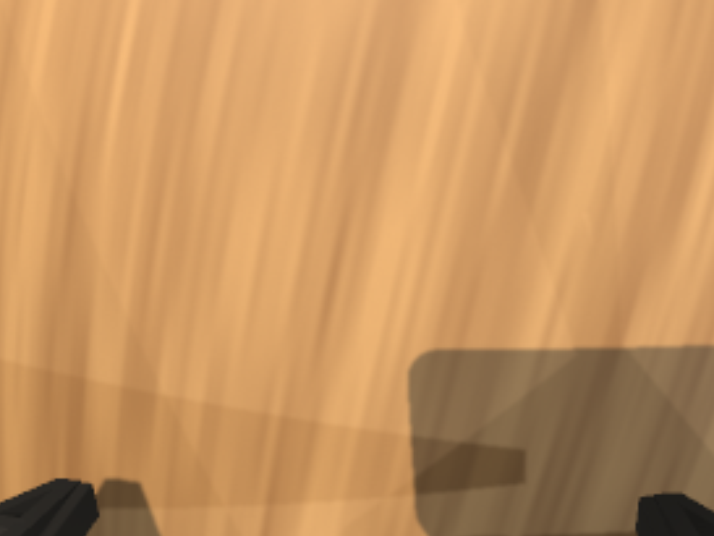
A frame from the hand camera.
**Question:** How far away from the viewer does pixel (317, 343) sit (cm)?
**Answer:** About 12.8 centimeters

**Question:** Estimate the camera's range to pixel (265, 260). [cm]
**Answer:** About 12.5 centimeters

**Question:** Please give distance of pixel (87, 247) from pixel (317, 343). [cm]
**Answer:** About 4.2 centimeters

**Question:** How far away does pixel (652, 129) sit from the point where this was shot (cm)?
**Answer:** About 11.3 centimeters

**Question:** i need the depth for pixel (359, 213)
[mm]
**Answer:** About 122 millimeters

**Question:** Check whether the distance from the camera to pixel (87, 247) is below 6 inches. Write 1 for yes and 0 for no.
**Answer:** 1

